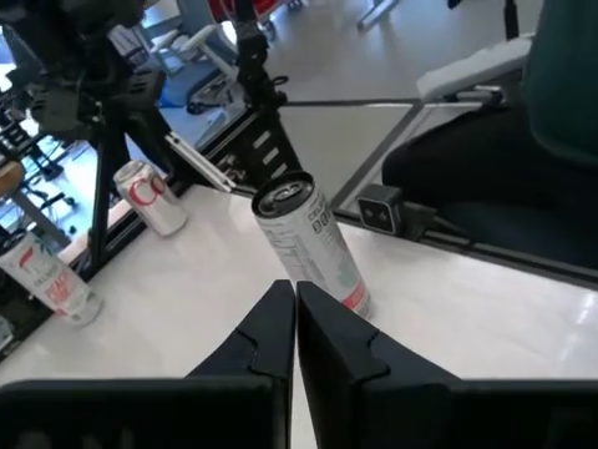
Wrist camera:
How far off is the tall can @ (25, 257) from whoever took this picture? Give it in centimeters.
Estimated at 52.9 cm.
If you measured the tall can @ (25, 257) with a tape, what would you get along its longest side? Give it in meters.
It measures roughly 0.164 m.
